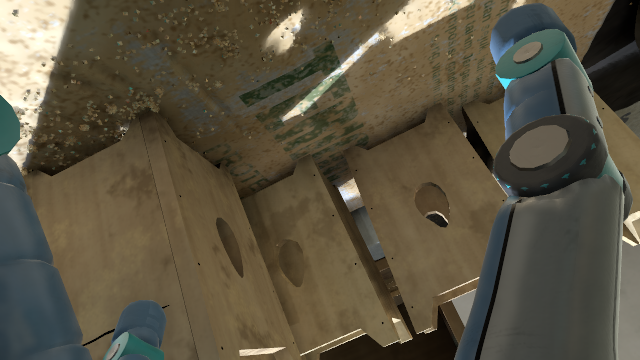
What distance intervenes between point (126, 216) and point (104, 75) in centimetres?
7.4

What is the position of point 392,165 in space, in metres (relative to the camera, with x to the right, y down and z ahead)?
(0.062, -0.012, 0.363)

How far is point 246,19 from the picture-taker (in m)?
0.219

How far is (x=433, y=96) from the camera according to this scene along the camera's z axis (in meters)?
0.358

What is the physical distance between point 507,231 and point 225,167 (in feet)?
0.956

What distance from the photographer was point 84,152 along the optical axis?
0.260 m

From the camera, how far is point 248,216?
361 millimetres

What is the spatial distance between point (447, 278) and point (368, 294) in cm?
6.2

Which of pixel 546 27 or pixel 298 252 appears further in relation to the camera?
pixel 298 252

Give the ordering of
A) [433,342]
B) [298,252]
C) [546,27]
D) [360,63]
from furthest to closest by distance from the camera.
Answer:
[433,342]
[298,252]
[360,63]
[546,27]

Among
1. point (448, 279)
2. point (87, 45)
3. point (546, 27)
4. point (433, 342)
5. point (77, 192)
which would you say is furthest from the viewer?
point (433, 342)

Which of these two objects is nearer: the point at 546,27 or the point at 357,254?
the point at 546,27

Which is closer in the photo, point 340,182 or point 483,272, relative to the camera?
point 483,272

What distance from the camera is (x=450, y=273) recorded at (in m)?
0.316

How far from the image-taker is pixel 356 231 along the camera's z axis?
1.316 feet

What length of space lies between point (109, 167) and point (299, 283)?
0.771 ft

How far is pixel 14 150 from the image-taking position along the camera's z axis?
239 mm

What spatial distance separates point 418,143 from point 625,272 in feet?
4.830

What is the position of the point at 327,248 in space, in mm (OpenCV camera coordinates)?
(6, 53, 329)

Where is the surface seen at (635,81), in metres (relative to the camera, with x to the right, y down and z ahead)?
(0.400, -0.125, 0.534)

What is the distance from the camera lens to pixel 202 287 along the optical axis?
0.198 meters

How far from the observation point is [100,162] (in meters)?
0.245

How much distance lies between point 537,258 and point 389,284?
2.476 ft
